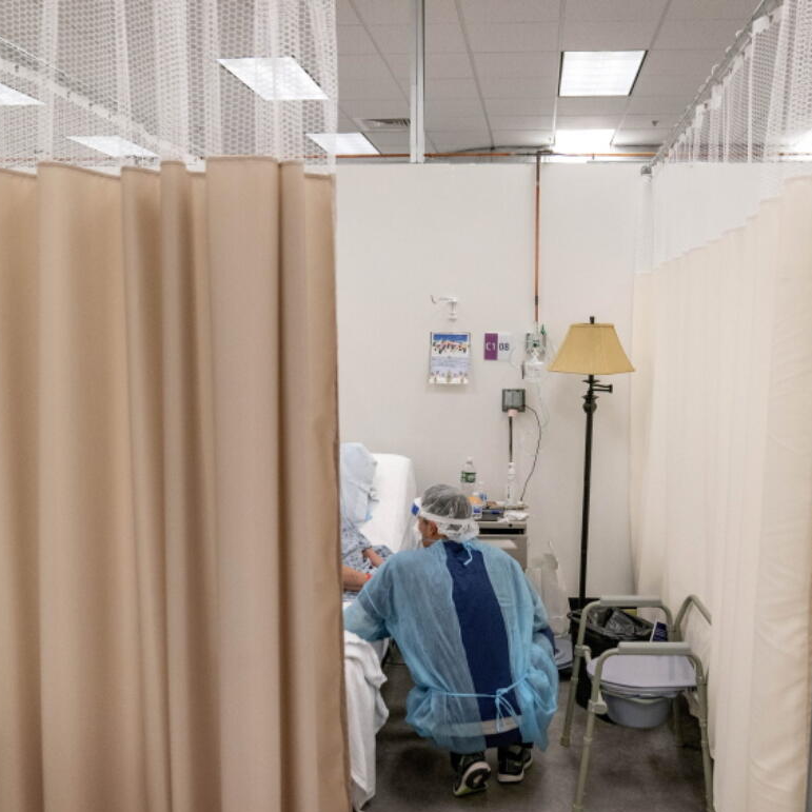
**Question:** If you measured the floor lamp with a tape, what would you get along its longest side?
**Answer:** Around 1.45 metres.

